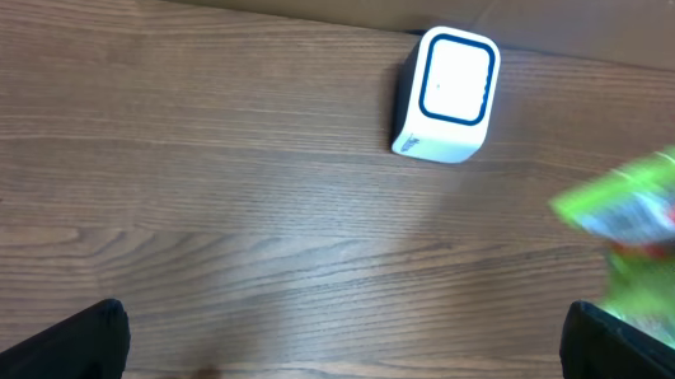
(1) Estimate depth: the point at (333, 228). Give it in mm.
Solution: ~435 mm
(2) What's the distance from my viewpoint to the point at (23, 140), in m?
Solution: ~0.392 m
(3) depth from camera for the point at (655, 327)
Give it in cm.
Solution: ~24.7 cm
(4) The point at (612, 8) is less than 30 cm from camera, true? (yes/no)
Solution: no
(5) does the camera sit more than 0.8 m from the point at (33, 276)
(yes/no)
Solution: no
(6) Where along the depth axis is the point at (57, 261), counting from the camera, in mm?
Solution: ~376 mm
